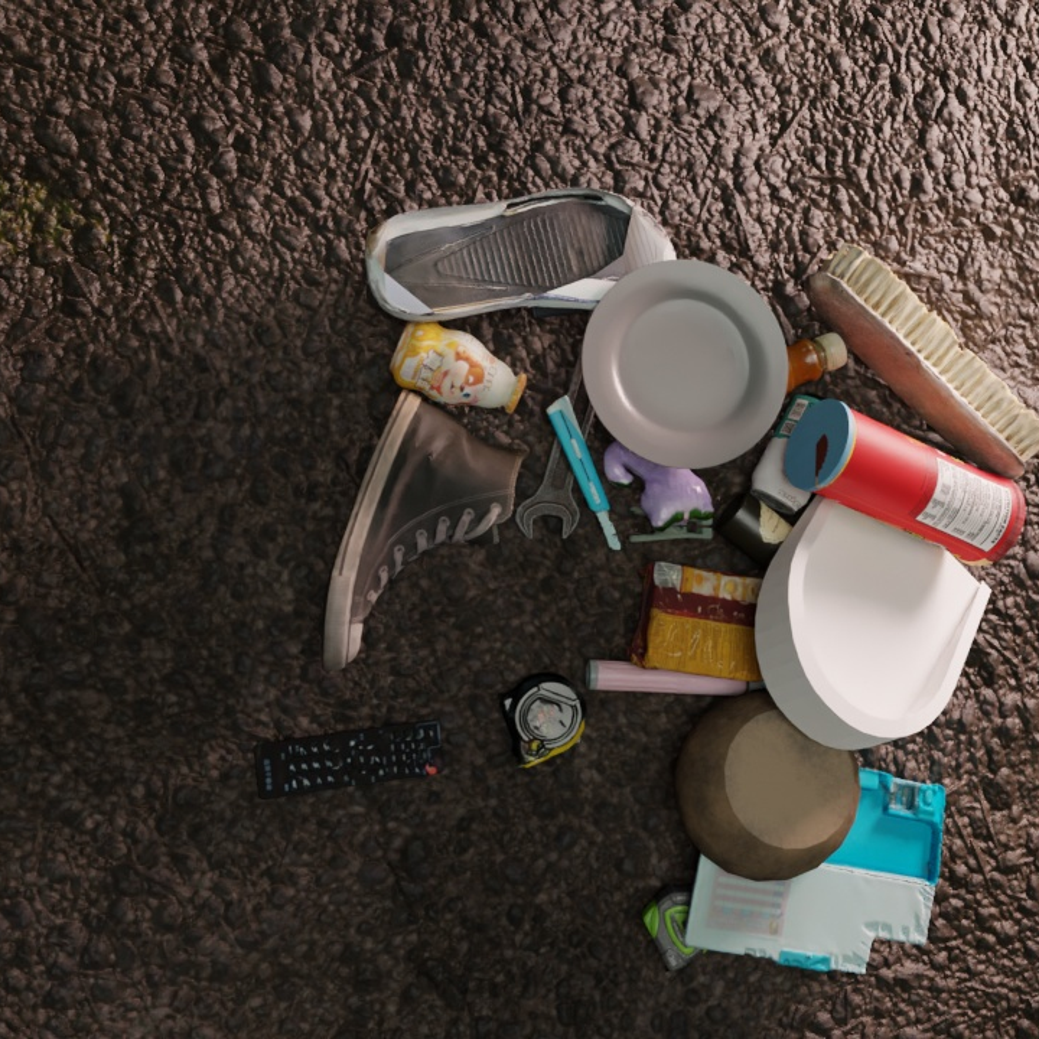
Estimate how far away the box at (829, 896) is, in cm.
116.6
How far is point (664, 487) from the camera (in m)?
1.131
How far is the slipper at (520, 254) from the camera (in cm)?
111.7
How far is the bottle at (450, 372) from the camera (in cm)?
110.5
